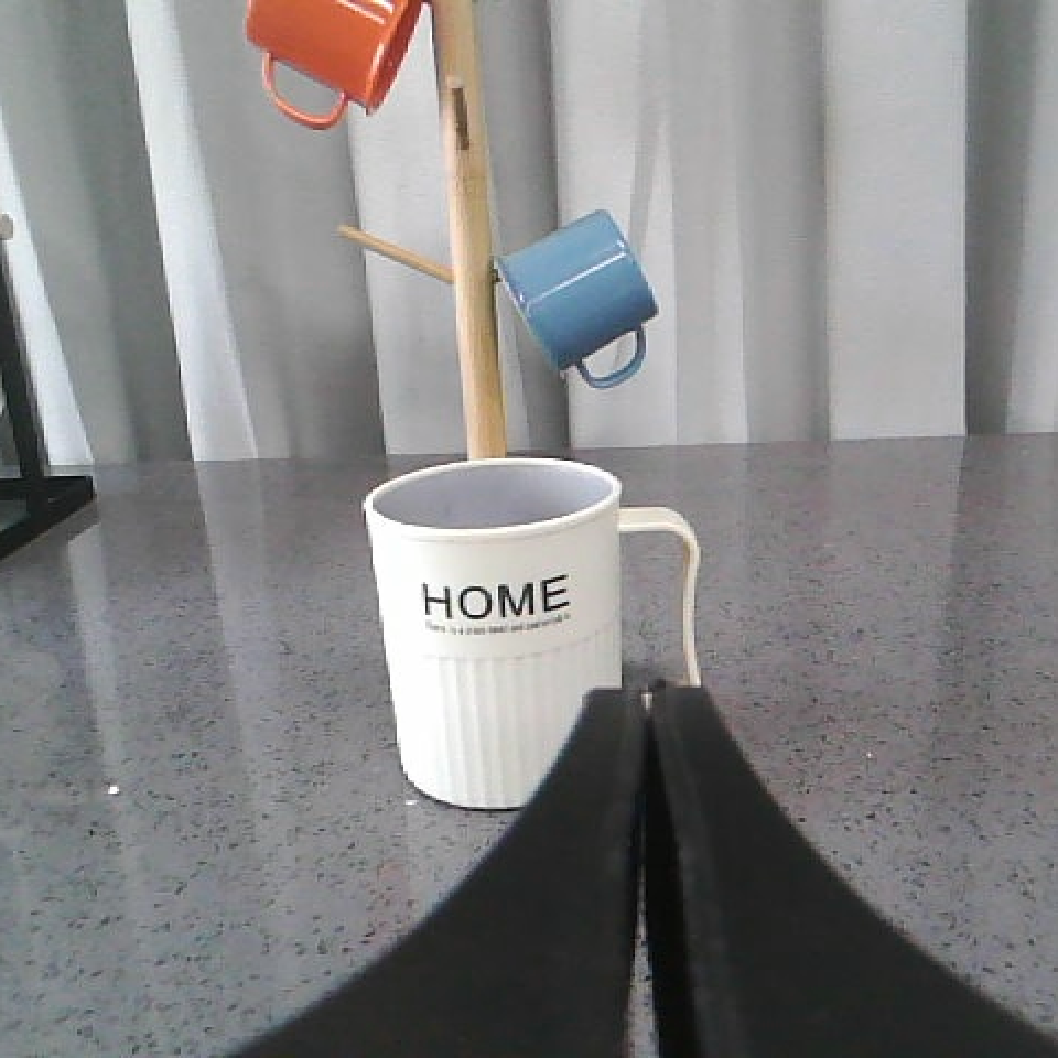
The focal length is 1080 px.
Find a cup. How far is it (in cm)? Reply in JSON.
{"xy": [576, 285], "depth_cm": 57.4}
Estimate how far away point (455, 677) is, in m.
0.335
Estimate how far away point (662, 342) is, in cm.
75.2
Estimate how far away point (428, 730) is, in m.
0.348
